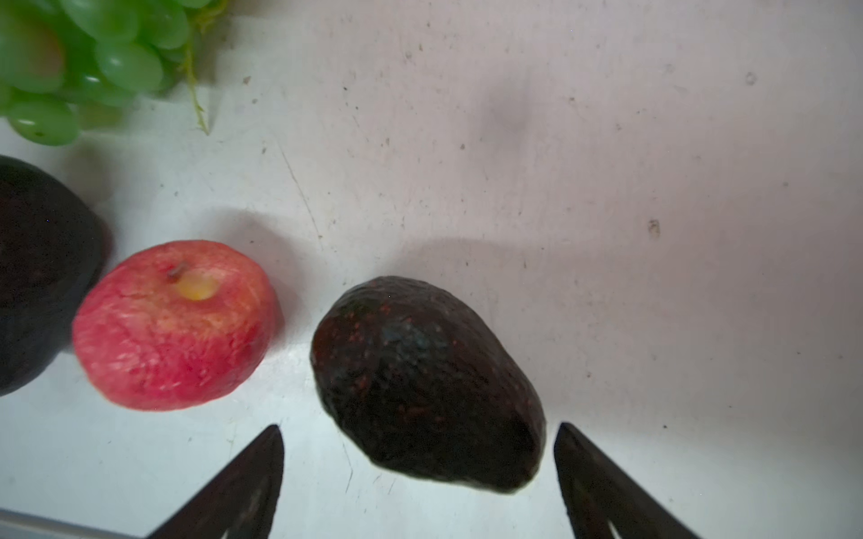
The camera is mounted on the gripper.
Input: Would the NumPy slice img[:, img.shape[1] // 2:] include the red apple?
[A] no
[B] yes
Output: [A]
Input: Could the gripper sweep through the whole left half of the photo and hit the red apple?
[A] no
[B] yes
Output: [B]
